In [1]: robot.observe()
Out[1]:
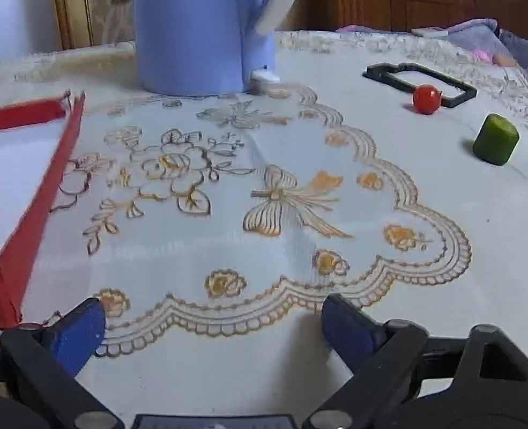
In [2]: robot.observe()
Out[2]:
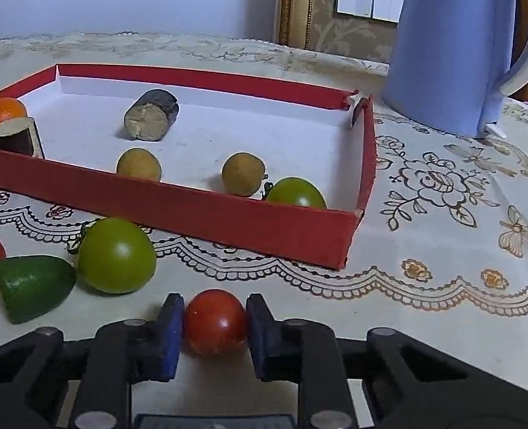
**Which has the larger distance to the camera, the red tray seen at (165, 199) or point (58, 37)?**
Point (58, 37)

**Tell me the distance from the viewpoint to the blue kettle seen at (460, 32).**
Approximately 340 mm

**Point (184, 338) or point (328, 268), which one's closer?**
Point (184, 338)

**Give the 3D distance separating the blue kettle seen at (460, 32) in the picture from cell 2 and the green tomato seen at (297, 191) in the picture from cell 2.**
Approximately 288 mm

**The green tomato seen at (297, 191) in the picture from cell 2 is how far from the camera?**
Approximately 199 mm

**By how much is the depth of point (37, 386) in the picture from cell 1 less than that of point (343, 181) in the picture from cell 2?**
207 mm

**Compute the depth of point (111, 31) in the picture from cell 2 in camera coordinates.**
Approximately 905 mm

